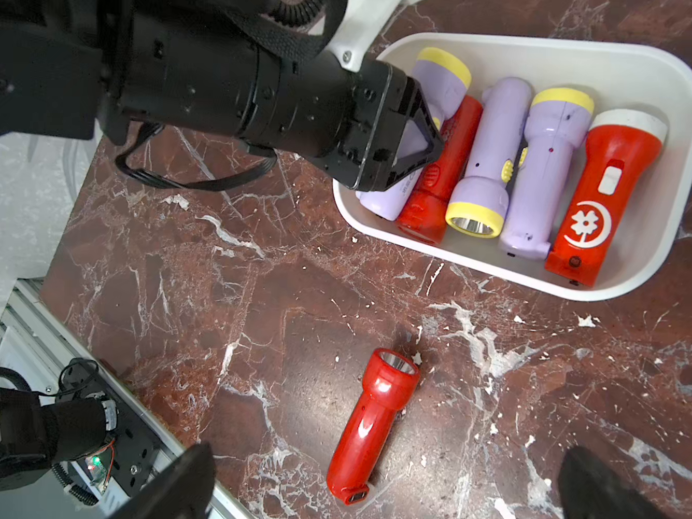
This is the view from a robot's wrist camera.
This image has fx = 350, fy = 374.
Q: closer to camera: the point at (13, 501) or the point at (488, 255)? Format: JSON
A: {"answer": "point at (488, 255)"}
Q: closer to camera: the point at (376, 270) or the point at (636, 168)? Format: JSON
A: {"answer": "point at (636, 168)"}
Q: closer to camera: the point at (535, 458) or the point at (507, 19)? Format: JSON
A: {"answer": "point at (535, 458)"}
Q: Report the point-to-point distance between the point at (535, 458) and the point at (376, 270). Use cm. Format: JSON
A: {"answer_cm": 20.1}
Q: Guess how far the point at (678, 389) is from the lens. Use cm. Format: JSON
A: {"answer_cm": 22.6}
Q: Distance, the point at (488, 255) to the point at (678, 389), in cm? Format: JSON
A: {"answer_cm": 16.0}
